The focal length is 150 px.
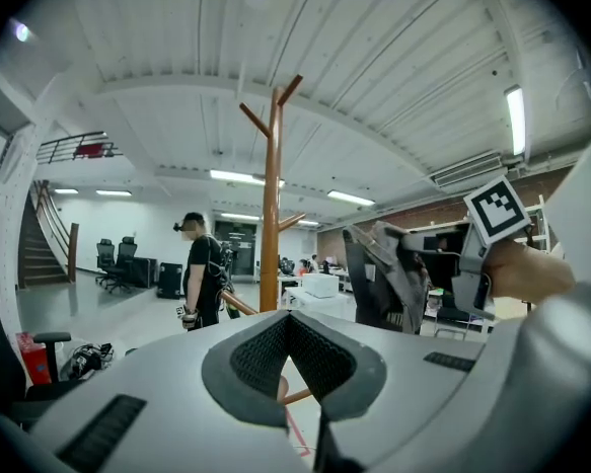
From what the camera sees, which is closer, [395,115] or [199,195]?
[395,115]

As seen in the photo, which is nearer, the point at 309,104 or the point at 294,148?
the point at 309,104

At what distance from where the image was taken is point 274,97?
32.1 centimetres

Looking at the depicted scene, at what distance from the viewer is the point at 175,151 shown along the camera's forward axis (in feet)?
6.374

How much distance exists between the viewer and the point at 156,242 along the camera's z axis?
308.4 cm

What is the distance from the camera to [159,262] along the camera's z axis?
307.9 cm

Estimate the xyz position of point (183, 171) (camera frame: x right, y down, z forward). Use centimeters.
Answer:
(-223.0, -132.0, 250.7)

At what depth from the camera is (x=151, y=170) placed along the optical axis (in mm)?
2134

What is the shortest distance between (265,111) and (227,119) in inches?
18.91

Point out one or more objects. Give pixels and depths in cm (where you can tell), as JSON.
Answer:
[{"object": "cap", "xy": [391, 273]}, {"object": "coat stand", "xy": [273, 213], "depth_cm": 27.5}]

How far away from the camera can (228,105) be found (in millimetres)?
1310

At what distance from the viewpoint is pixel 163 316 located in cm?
210.0

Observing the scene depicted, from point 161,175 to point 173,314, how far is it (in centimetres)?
278.6

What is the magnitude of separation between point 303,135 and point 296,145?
0.235m

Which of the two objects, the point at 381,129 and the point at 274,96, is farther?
the point at 381,129

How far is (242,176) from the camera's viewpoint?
7.197 feet

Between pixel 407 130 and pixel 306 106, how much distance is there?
4.511 ft

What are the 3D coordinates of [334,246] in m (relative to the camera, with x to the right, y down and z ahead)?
(1.334, 0.350, 5.220)
